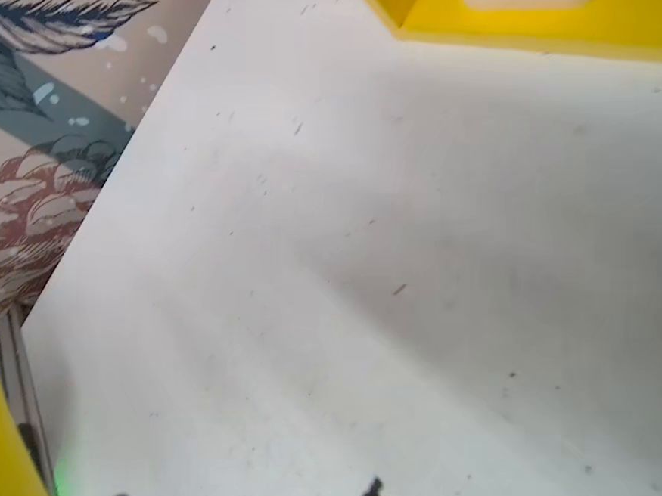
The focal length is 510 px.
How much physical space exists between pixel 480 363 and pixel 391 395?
4.5 cm

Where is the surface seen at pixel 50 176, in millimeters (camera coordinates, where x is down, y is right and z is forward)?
(-86, -360, 599)

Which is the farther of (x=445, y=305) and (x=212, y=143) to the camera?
(x=212, y=143)

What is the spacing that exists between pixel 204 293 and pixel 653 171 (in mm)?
275

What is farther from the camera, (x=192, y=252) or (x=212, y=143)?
(x=212, y=143)

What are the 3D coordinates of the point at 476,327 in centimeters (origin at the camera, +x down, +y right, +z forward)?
(3.3, 6.3, 24.8)

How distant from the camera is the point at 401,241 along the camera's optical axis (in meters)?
0.289

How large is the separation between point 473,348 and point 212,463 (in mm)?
172

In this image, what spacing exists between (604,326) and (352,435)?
119 millimetres

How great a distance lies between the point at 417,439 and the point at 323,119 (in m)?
0.214

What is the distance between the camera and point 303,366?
29.7 centimetres

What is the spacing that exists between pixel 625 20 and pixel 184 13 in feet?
1.751

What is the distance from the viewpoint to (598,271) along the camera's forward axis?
0.227 metres

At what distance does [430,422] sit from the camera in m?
0.244

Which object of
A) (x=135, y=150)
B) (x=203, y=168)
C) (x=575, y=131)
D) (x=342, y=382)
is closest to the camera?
(x=575, y=131)

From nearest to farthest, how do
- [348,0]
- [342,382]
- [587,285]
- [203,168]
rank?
[587,285] → [342,382] → [348,0] → [203,168]

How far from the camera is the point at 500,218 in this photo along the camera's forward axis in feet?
0.856

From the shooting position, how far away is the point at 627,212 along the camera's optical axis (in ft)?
0.752

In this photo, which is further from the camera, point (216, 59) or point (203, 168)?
point (216, 59)

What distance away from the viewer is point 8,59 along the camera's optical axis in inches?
20.72

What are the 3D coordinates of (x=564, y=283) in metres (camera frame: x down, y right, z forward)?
(0.013, 0.094, 0.233)

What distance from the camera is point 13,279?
2.018ft

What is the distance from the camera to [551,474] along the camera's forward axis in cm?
21.0
